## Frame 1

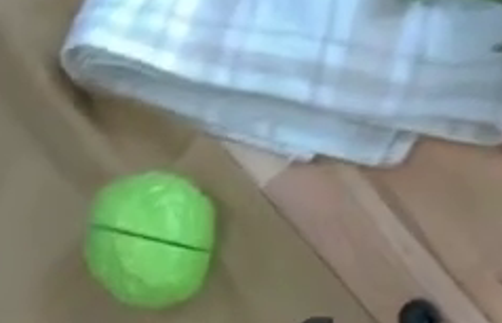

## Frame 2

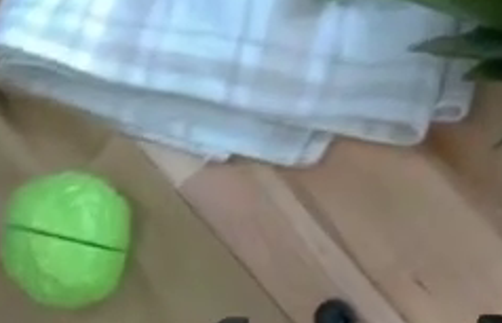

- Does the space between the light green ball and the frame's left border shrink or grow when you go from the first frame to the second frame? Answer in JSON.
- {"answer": "shrink"}
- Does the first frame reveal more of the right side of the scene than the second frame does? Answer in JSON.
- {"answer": "no"}
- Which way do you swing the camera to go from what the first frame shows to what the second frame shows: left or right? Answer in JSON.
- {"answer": "right"}
